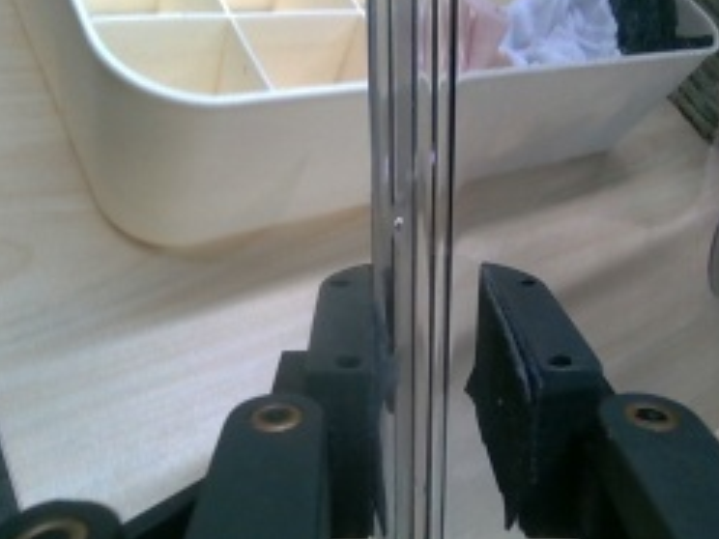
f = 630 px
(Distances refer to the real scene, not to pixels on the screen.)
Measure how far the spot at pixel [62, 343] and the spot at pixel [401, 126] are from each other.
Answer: 15.2 cm
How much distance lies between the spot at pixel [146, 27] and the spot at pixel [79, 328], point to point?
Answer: 10.1 cm
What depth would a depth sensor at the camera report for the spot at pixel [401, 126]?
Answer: 7.5 cm
